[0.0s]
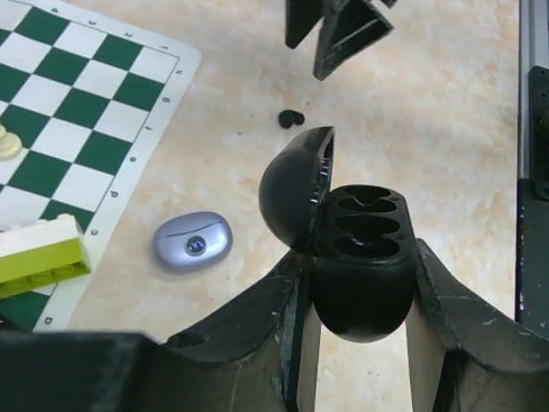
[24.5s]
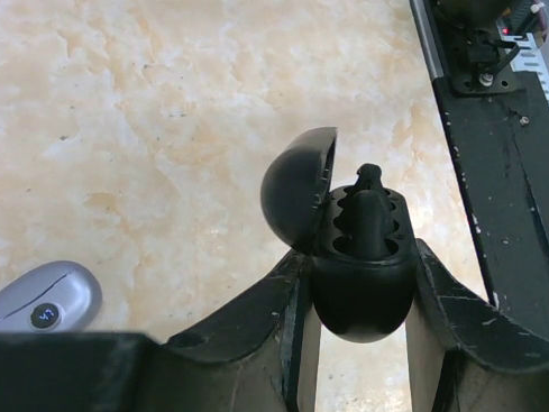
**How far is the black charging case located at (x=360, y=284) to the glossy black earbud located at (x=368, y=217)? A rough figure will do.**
15 millimetres.

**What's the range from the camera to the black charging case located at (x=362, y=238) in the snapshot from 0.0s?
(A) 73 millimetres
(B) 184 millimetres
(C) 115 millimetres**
(C) 115 millimetres

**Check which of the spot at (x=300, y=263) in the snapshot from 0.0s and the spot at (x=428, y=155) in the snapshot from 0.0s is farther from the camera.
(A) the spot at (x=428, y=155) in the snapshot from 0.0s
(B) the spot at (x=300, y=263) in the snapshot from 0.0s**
(A) the spot at (x=428, y=155) in the snapshot from 0.0s

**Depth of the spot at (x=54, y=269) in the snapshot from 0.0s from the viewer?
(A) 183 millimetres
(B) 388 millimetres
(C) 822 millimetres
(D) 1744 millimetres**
(B) 388 millimetres

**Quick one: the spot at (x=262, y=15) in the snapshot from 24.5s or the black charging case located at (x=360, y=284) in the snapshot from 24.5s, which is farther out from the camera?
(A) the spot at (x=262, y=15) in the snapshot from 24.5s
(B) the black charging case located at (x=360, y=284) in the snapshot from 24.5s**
(A) the spot at (x=262, y=15) in the snapshot from 24.5s

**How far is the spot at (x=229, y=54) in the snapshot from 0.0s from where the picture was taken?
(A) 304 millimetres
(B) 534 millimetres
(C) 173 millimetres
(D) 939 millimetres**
(B) 534 millimetres

